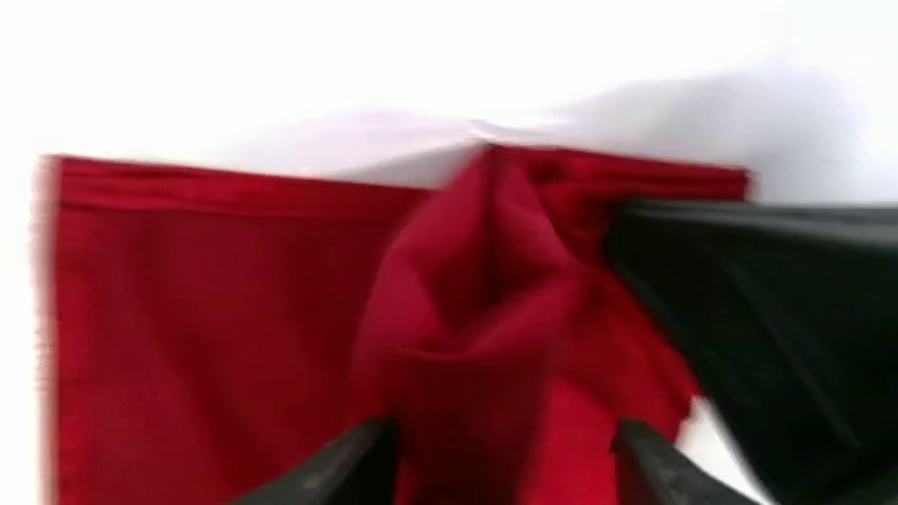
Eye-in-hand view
How far should the end effector advance along its axis to be level with the red napkin at (242, 315)? I need it in cm. Return JSON. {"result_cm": 3}
Which side of the fingers is the red napkin at (242, 315) on, and how far over? I need it in cm. Return JSON. Count right as positive. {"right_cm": -6}
